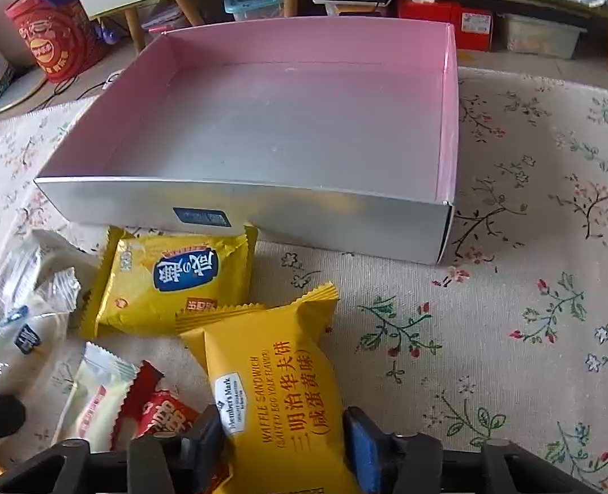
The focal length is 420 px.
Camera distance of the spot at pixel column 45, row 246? ~204 mm
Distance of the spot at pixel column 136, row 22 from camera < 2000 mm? Yep
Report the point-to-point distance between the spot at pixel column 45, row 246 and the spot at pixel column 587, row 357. ~291 mm
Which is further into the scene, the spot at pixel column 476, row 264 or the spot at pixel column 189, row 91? The spot at pixel column 189, row 91
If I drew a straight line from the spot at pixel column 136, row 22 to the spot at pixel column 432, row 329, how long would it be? ~1202 mm
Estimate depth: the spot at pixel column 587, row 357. ~167 mm
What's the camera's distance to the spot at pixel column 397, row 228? ~190 mm
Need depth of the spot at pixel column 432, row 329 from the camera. ~187 mm
